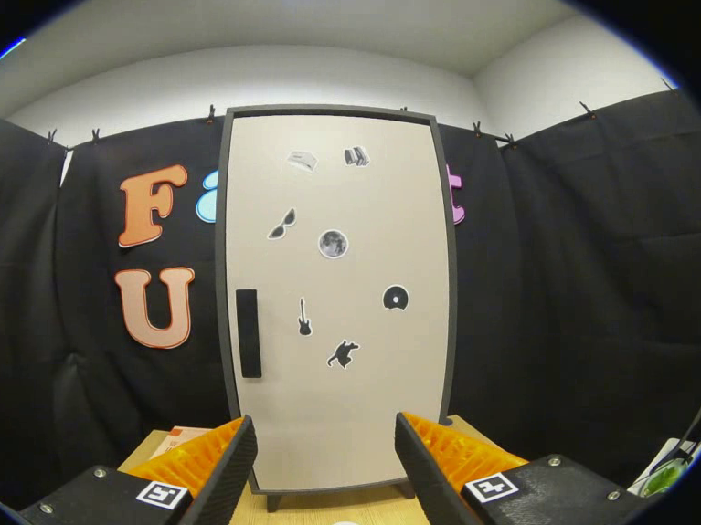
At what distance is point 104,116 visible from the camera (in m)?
0.889

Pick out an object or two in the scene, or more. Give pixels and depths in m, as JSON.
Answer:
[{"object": "shoe cabinet", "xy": [336, 302], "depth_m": 0.412}, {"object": "black vertical handle", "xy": [248, 331], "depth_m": 0.376}]

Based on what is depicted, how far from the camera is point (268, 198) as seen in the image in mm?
408

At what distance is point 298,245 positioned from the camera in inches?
16.12

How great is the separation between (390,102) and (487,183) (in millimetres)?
608

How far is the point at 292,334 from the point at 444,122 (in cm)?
136.8

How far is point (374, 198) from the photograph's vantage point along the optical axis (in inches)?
17.12

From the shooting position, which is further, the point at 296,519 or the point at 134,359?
the point at 134,359

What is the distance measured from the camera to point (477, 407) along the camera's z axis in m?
1.072

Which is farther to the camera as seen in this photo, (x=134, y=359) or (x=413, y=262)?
(x=134, y=359)

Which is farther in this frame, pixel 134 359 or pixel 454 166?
pixel 454 166

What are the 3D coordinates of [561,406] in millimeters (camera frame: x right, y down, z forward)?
(786, 549, 752)

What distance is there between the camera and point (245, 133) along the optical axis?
0.410 meters

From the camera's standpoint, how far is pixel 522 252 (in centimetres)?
104.1

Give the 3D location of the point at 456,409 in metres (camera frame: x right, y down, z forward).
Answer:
(0.470, 0.693, 1.069)

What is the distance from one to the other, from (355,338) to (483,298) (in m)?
0.890

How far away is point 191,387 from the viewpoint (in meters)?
0.820

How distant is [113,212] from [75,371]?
718mm
